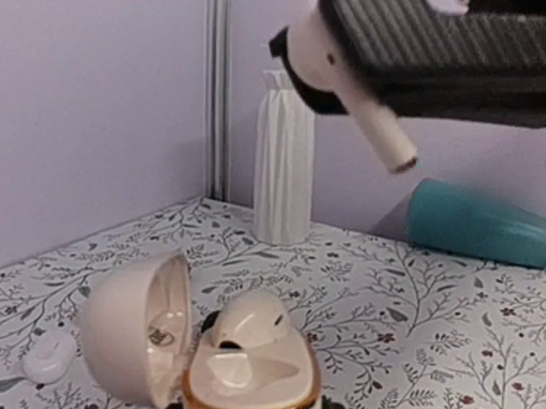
Check whether the distance from the camera to the point at <232, 121> exceeds 40 centimeters. (Y/N) Y
Quick one: how much further out is the point at <241, 287> than the point at <507, 329>, in cm? 9.4 centimeters
What is the distance between the camera and the point at <205, 193>, in cm? 92.9 centimeters
Which sits further from the lens, the point at <427, 282> or the point at <340, 85>? The point at <427, 282>
What's the camera's distance to the point at <326, 268>, in cm? 63.9 centimeters
